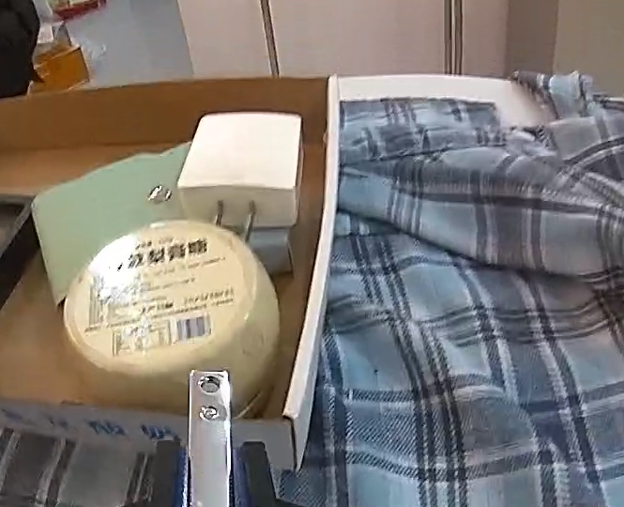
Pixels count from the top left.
How far from the surface at <74, 317> is the surface at <7, 8>? Roughly is fine.
~1335 mm

depth from camera for the surface at <74, 317>
Roughly is fine.
~171 mm

So how far away from us is the surface at <129, 75> in this picture? Roughly is fine.
~2084 mm

Estimate the distance from the camera to the surface at <60, 454>. Roughly is fine.
~187 mm

distance camera the surface at <80, 222>
Roughly is fine.
~234 mm

Tell me the distance between the camera and the surface at <7, 8>. Roughly is fine.
~1165 mm

Checking: how far is the surface at <108, 432> from my camera right now? Roughly is fine.
~174 mm

Give me the direct distance from the surface at <60, 454> to the surface at <80, 222>. Roughly is fine.
~100 mm

